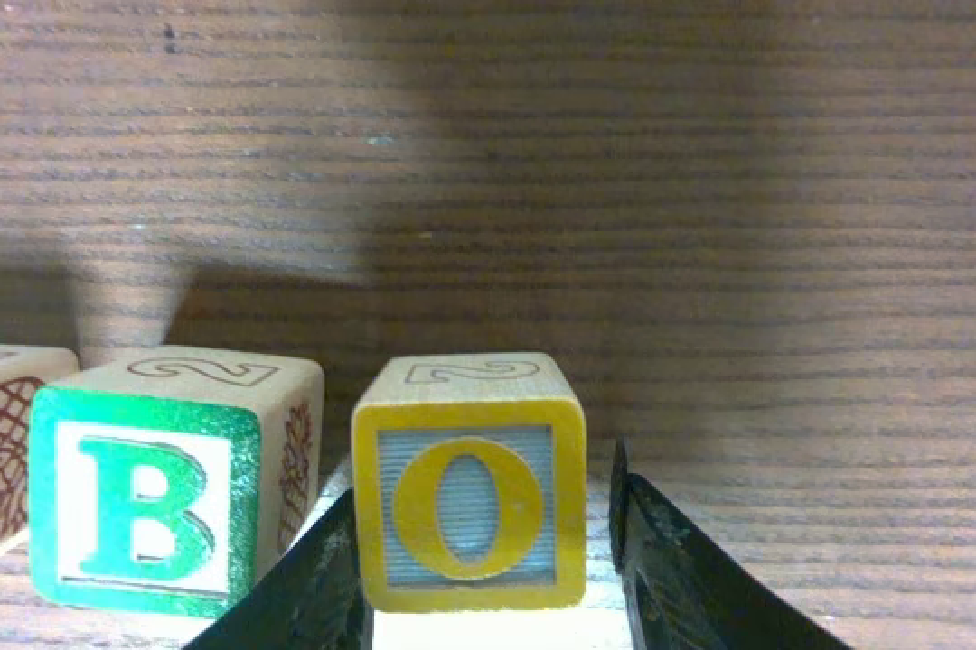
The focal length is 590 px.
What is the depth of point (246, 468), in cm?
7.6
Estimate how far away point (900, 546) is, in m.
0.11
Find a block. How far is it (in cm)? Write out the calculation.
Location: (465, 417)
Endpoints: (355, 482), (584, 482)
Span in the image = 584 - 355 = 229 px
Physical span: about 3.0 cm
Distance = focal length * physical span / span in the image = 590 * 3.0 / 229 = 7.7 cm
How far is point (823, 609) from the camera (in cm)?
11.0
